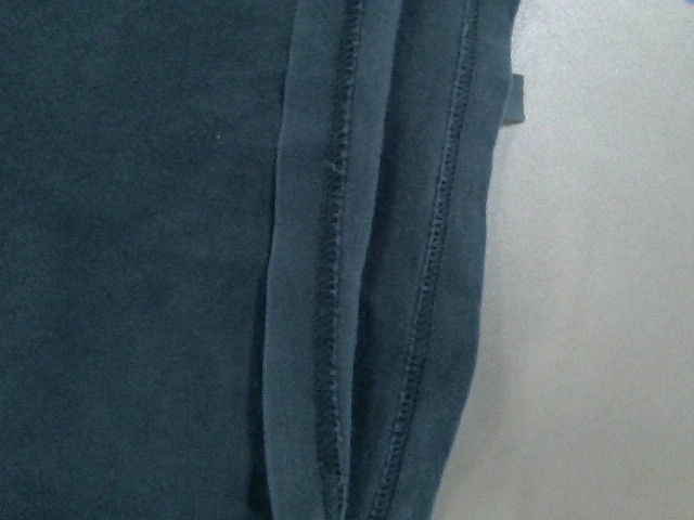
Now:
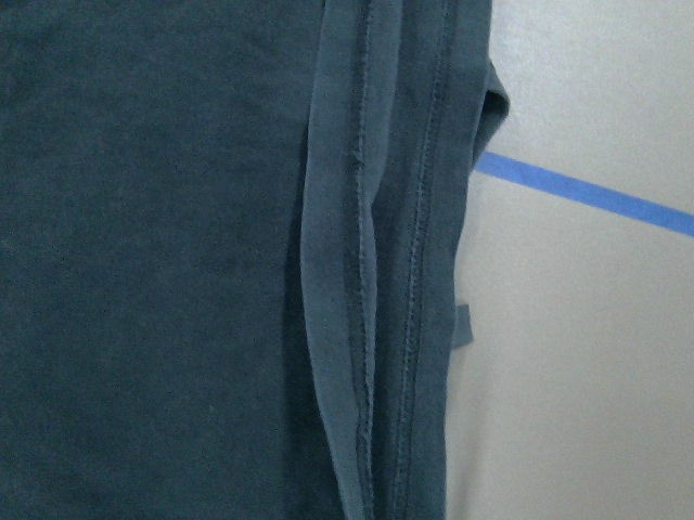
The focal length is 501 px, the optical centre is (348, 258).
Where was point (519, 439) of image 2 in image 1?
[569, 238]
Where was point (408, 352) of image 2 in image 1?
[455, 108]
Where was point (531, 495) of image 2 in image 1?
[577, 302]
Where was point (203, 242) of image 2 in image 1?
out of view
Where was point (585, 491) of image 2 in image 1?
[636, 305]
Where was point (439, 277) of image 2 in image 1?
[496, 35]
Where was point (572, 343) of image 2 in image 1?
[635, 141]
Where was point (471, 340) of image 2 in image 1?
[522, 120]
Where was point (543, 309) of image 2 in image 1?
[607, 98]
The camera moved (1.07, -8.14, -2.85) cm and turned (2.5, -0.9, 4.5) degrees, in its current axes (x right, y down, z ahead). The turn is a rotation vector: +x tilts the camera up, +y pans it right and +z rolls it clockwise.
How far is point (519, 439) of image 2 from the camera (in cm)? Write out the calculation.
In image 1: (569, 238)
Lens distortion: small
Without the rotation = (569, 238) rotated by (-2.5, 0.9, -4.5) degrees = (577, 242)
Shift in y = 242 − 439 = -197 px
Pixels from centre = 242 − 258 = -16 px
Depth = (focal length × move down − pixels from centre × move ahead) ÷ shift = (501 × (-8.14) − (-16) × (-2.85)) ÷ (-197) = (-4078.14 − 45.6) ÷ (-197) = -4123.74 ÷ (-197) = 20.9 cm
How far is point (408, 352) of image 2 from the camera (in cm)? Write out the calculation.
In image 1: (455, 108)
Lens distortion: small
Without the rotation = (455, 108) rotated by (-2.5, 0.9, -4.5) degrees = (451, 123)
Shift in y = 123 − 352 = -229 px
Pixels from centre = 123 − 258 = -135 px
Depth = (focal length × move down − pixels from centre × move ahead) ÷ shift = (501 × (-8.14) − (-135) × (-2.85)) ÷ (-229) = (-4078.14 − 384.75) ÷ (-229) = -4462.89 ÷ (-229) = 19.5 cm
